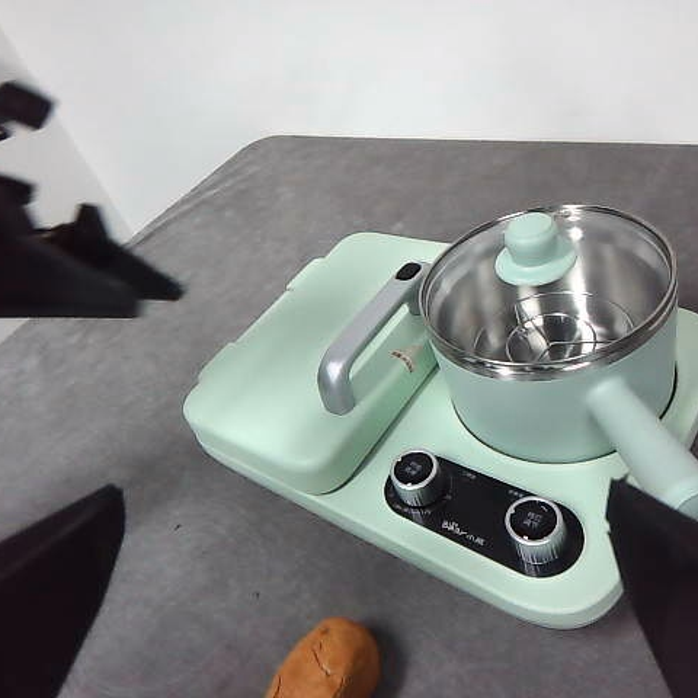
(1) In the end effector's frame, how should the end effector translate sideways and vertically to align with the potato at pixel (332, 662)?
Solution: 2.0cm to the left; 23.9cm down
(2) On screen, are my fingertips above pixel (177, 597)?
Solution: yes
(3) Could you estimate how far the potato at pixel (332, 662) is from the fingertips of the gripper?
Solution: 30.4cm
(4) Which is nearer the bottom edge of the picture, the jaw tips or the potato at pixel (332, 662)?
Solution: the potato at pixel (332, 662)
